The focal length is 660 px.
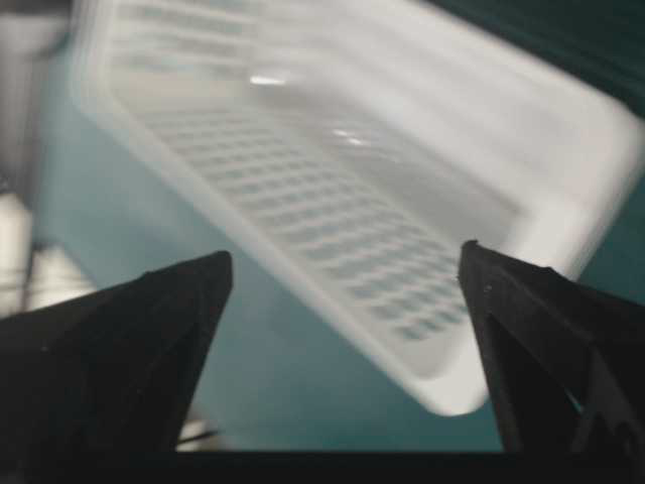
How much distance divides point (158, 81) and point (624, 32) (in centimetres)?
26.2

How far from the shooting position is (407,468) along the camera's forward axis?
0.08 m

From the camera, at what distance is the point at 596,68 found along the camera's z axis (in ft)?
1.02

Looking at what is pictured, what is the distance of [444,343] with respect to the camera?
29.6 cm

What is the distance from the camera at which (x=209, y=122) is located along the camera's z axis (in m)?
0.40

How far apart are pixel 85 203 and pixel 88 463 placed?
58.8cm

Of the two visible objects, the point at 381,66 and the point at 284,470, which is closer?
the point at 284,470

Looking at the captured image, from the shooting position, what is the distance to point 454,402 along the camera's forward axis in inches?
10.66

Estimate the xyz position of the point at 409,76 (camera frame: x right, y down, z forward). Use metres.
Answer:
(0.053, -0.099, 0.368)

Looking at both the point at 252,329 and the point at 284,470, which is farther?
the point at 252,329

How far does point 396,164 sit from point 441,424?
0.17 m

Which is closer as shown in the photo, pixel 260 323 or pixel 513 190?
pixel 513 190

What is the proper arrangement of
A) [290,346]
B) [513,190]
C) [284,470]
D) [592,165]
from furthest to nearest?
1. [290,346]
2. [513,190]
3. [592,165]
4. [284,470]

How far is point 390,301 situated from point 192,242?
265 millimetres

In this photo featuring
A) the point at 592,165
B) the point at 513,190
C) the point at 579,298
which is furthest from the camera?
the point at 513,190

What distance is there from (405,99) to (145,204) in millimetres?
281

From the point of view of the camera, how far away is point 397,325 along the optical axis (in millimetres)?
298

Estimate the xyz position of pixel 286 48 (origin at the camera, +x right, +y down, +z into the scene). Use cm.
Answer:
(-1.9, -13.0, 41.8)

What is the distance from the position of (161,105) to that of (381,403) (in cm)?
24.9

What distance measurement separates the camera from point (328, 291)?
30.0cm

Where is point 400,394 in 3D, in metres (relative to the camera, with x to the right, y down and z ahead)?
(0.058, 0.099, 0.443)

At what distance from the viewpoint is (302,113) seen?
16.73 inches

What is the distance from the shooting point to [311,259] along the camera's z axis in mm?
318
